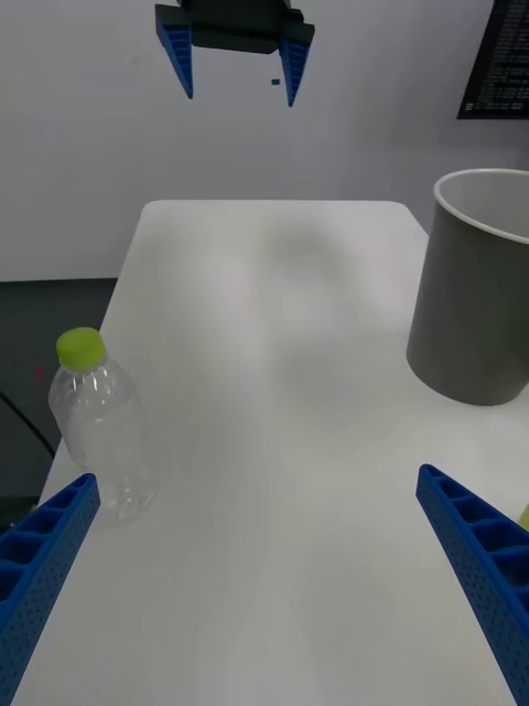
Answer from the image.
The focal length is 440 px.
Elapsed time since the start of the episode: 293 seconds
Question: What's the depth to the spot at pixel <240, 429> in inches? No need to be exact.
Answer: 20

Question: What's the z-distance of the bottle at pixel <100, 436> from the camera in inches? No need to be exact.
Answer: 13

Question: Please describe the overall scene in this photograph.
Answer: A white table stands against a pale wall, with a clear, green-capped bottle on its left side and a grey bin on its right. Blue gripper fingers enter from both lower edges of the view. Another dark gripper with blue fingers is visible at the top.

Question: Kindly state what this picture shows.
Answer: The picture shows a robotic gripper's view of a white table holding a transparent bottle and a grey cylindrical container, with a second gripper at the far end.

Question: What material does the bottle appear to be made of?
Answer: Clear plastic.

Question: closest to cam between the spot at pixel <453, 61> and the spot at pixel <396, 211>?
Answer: spot at pixel <396, 211>

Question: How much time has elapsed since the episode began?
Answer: A total of 293 seconds has elapsed since the episode began.

